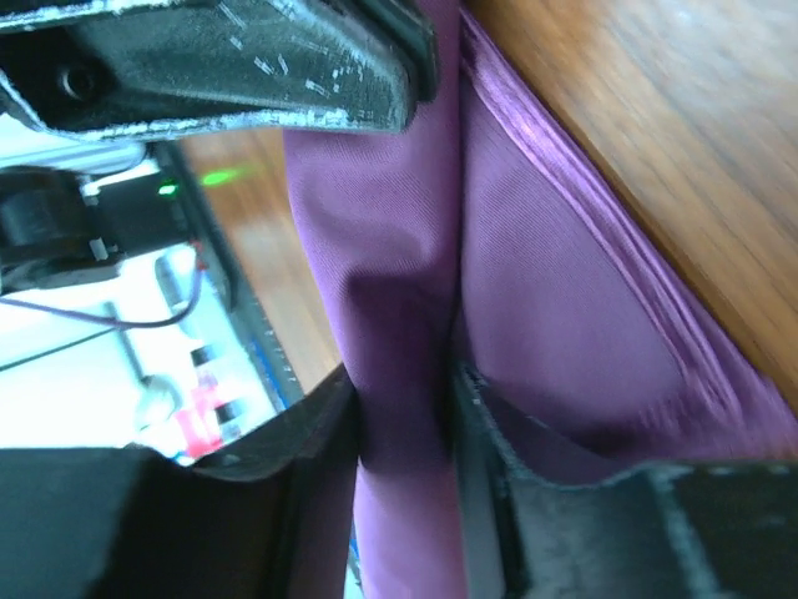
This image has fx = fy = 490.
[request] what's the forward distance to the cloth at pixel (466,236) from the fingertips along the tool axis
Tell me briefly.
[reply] 0.8 centimetres more.
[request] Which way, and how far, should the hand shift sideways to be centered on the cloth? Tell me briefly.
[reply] My estimate is 1.6 centimetres right.
